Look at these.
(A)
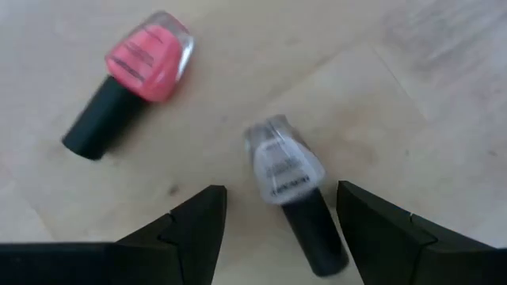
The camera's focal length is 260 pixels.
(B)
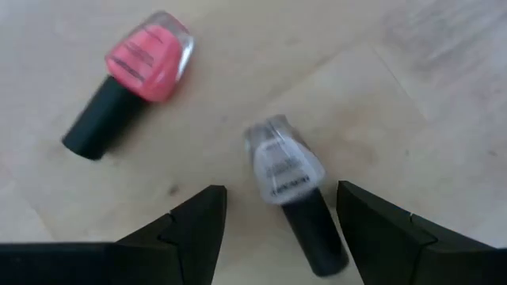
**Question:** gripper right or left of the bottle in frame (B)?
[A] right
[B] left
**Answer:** [A] right

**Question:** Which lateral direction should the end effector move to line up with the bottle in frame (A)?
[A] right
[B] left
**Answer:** [B] left

